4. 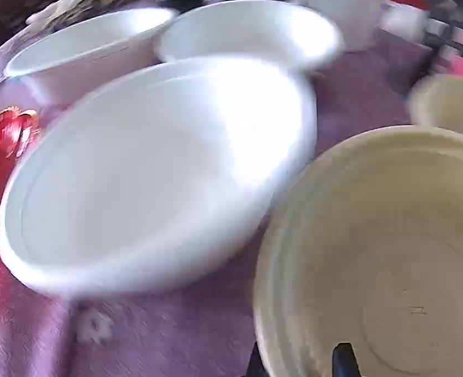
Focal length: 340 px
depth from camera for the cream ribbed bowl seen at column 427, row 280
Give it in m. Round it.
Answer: 0.13 m
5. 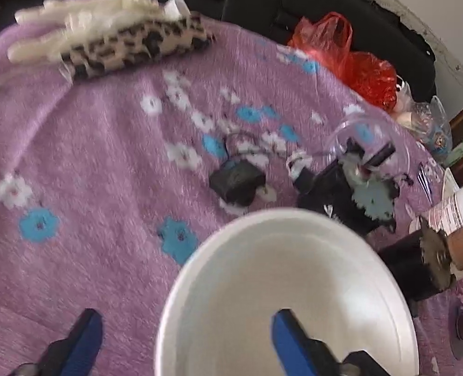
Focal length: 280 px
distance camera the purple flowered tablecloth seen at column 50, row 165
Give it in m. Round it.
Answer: 0.15 m
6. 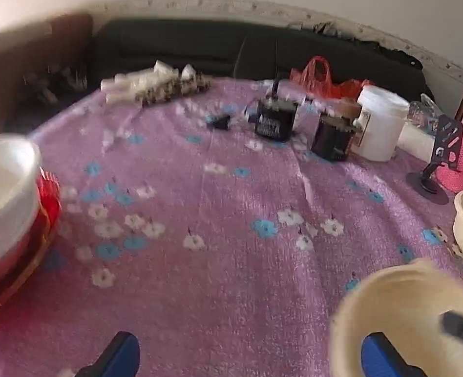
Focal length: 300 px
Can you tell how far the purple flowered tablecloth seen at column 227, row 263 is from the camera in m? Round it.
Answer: 0.25 m
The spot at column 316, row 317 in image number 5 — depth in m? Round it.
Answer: 0.16 m
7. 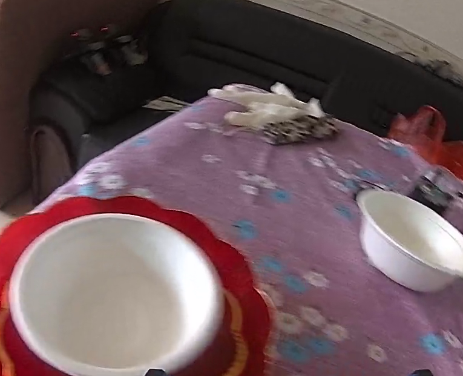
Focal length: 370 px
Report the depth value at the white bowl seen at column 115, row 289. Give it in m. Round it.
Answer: 0.24 m
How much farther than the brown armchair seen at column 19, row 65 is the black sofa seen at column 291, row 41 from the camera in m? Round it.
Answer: 0.38 m
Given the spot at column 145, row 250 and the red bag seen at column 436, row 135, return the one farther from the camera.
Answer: the red bag seen at column 436, row 135
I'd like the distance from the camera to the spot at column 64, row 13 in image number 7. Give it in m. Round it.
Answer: 1.13 m
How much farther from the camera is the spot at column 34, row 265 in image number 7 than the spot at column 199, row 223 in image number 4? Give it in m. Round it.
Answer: 0.09 m
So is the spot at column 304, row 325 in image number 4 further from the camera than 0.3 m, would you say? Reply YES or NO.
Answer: NO
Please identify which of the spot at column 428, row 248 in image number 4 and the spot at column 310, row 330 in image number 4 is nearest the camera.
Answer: the spot at column 310, row 330 in image number 4
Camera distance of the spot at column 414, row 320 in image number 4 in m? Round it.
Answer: 0.13 m
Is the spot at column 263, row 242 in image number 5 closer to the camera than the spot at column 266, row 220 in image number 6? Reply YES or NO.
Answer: YES
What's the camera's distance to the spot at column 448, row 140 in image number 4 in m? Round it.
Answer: 0.13 m
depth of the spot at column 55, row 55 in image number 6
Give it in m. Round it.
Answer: 1.27 m
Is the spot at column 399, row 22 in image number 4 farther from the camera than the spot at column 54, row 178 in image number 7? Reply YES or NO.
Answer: NO
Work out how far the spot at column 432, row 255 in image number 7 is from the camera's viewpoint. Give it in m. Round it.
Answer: 0.40 m
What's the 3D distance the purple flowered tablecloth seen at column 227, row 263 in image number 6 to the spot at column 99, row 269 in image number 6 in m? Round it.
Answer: 0.11 m
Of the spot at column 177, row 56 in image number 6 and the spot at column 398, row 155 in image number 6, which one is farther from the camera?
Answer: the spot at column 177, row 56 in image number 6
